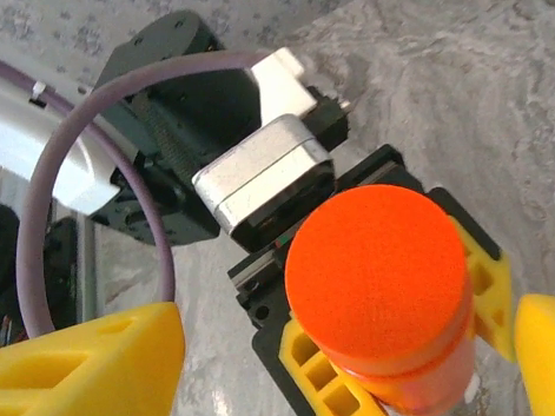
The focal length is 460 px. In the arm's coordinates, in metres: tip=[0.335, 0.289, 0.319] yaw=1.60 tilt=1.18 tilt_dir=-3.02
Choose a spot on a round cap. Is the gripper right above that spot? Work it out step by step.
Round cap: pixel (377, 281)
Spot straight below the gripper: (369, 352)
Offset right in the picture ≈ 0.002 m
Offset up in the picture ≈ 0.017 m
Picture right, in the arm's axes = (cos(yaw), sin(yaw)) = (cos(1.60), sin(1.60)) = (-0.029, 1.000)
Picture up, in the arm's axes = (-sin(yaw), cos(yaw)) = (-1.000, -0.029)
Move = offset right * picture right + offset up * picture up = 0.002 * (-0.029, 1.000) + 0.017 * (-1.000, -0.029) = (-0.017, 0.002) m
Target = tip + move = (0.335, 0.289) + (-0.017, 0.002) = (0.318, 0.291) m
Distance to move = sqrt((-0.017)^2 + 0.002^2) = 0.017 m
Lined up (within 0.02 m)? 0.017 < 0.02, so yes
